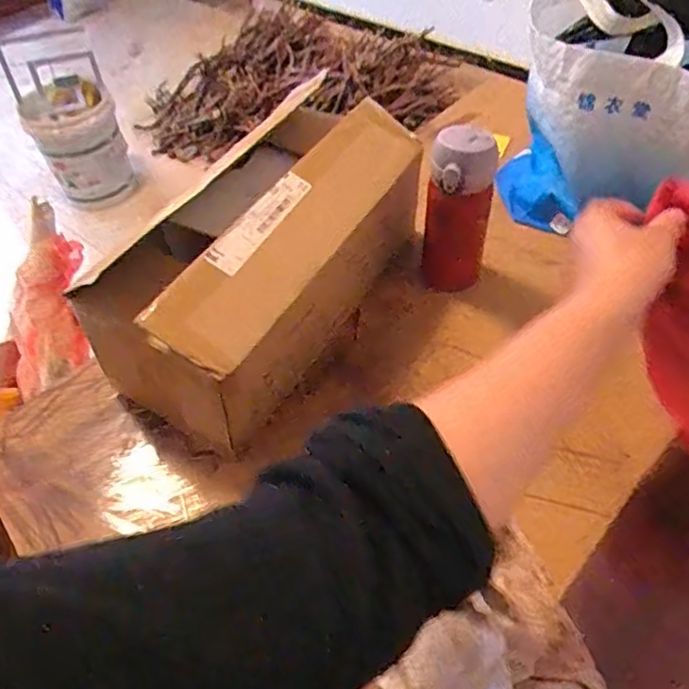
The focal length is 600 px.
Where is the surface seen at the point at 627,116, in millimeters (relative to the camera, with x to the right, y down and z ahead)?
(273, -220, 584)

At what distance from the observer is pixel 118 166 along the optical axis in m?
2.103

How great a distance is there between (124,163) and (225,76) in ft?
2.088

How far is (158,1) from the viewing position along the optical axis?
7.472 feet

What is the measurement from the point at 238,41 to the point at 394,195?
2.297 m

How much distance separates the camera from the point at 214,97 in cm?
238.8

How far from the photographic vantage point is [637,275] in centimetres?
36.5

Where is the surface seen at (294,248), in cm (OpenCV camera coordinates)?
(-4.6, -8.7, 54.9)

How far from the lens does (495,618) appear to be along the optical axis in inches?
16.04

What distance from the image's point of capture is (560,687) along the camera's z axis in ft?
1.280

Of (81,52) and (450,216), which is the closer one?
(450,216)

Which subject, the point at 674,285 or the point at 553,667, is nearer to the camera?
the point at 553,667

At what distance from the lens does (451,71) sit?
2.388 metres

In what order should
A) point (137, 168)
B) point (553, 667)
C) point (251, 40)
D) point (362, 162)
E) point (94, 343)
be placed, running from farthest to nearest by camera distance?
1. point (251, 40)
2. point (137, 168)
3. point (362, 162)
4. point (94, 343)
5. point (553, 667)

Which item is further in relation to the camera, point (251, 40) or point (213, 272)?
point (251, 40)

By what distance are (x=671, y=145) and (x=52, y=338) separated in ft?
3.740

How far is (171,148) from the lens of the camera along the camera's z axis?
2428mm

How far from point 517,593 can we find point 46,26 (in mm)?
2416

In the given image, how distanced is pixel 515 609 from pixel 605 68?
0.484 m

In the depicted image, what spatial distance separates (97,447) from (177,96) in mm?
2278

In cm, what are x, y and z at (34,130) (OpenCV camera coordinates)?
(-114.7, -79.1, 223.3)

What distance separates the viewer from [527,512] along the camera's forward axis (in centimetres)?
48.1

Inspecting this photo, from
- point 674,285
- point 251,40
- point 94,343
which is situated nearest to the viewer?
point 674,285
